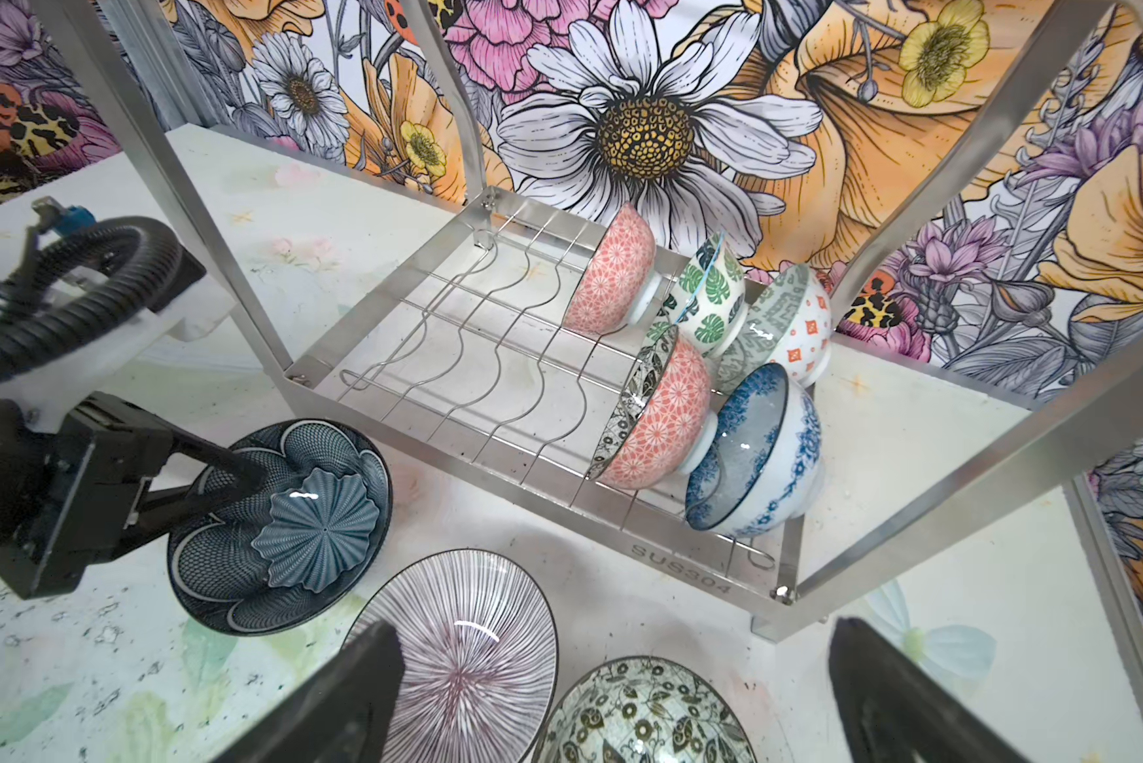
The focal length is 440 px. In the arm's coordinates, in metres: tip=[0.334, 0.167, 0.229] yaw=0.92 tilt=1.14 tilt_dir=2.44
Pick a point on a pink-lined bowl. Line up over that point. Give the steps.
Pink-lined bowl: pixel (468, 650)
Spot straight below the gripper: (571, 714)
Offset right in the picture ≈ -0.063 m
Offset up in the picture ≈ 0.034 m
Picture right, in the arm's axes = (cos(yaw), sin(yaw)) = (cos(0.92), sin(0.92)) = (0.606, 0.796)
Picture up, in the arm's axes = (-sin(yaw), cos(yaw)) = (-0.796, 0.606)
Move = offset right * picture right + offset up * picture up = -0.063 * (0.606, 0.796) + 0.034 * (-0.796, 0.606) = (-0.065, -0.030) m
Target = tip + move = (0.334, 0.167) + (-0.065, -0.030) = (0.269, 0.137) m
Distance to move = sqrt((-0.065)^2 + (-0.030)^2) = 0.072 m
Already lined up (within 0.02 m)? 0.072 >= 0.02, so no
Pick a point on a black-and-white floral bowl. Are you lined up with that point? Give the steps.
Black-and-white floral bowl: pixel (646, 719)
Spot straight below the gripper: (571, 714)
Offset right in the picture ≈ 0.041 m
Offset up in the picture ≈ -0.001 m
Picture right, in the arm's axes = (cos(yaw), sin(yaw)) = (cos(0.92), sin(0.92)) = (0.606, 0.796)
Picture up, in the arm's axes = (-sin(yaw), cos(yaw)) = (-0.796, 0.606)
Move = offset right * picture right + offset up * picture up = 0.041 * (0.606, 0.796) + (-0.001) * (-0.796, 0.606) = (0.026, 0.032) m
Target = tip + move = (0.334, 0.167) + (0.026, 0.032) = (0.360, 0.199) m
Distance to move = sqrt(0.026^2 + 0.032^2) = 0.041 m
Lined up (within 0.02 m)? 0.041 >= 0.02, so no
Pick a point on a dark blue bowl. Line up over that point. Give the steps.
Dark blue bowl: pixel (306, 542)
Spot straight below the gripper: (571, 714)
Offset right in the picture ≈ -0.176 m
Offset up in the picture ≈ 0.090 m
Picture right, in the arm's axes = (cos(yaw), sin(yaw)) = (cos(0.92), sin(0.92)) = (0.606, 0.796)
Picture up, in the arm's axes = (-sin(yaw), cos(yaw)) = (-0.796, 0.606)
Move = offset right * picture right + offset up * picture up = -0.176 * (0.606, 0.796) + 0.090 * (-0.796, 0.606) = (-0.178, -0.086) m
Target = tip + move = (0.334, 0.167) + (-0.178, -0.086) = (0.156, 0.081) m
Distance to move = sqrt((-0.178)^2 + (-0.086)^2) = 0.198 m
Already lined up (within 0.02 m)? 0.198 >= 0.02, so no
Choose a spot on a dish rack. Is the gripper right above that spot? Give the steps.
Dish rack: pixel (679, 568)
Spot straight below the gripper: (571, 714)
Offset right in the picture ≈ 0.064 m
Offset up in the picture ≈ 0.071 m
Picture right, in the arm's axes = (cos(yaw), sin(yaw)) = (cos(0.92), sin(0.92)) = (0.606, 0.796)
Picture up, in the arm's axes = (-sin(yaw), cos(yaw)) = (-0.796, 0.606)
Move = offset right * picture right + offset up * picture up = 0.064 * (0.606, 0.796) + 0.071 * (-0.796, 0.606) = (-0.018, 0.094) m
Target = tip + move = (0.334, 0.167) + (-0.018, 0.094) = (0.316, 0.261) m
Distance to move = sqrt((-0.018)^2 + 0.094^2) = 0.096 m
Lined up (within 0.02 m)? 0.096 >= 0.02, so no
